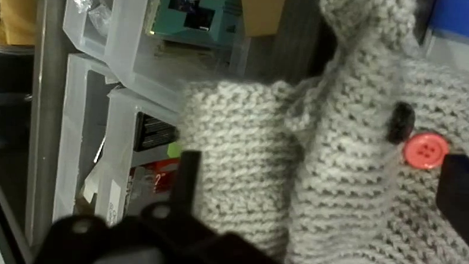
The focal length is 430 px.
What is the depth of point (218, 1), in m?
0.429
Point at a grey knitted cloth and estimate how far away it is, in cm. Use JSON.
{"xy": [311, 187], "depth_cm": 17.4}
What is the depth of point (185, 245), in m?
0.098
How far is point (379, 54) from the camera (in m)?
0.156
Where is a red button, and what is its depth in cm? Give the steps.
Position in the image: (427, 148)
Endpoints: (403, 150), (448, 150)
Size in pixels = 448 - 403 = 45 px
Physical size ~ 1.9 cm
Depth = focal length * physical size / size in pixels = 430 * 1.9 / 45 = 18.2 cm
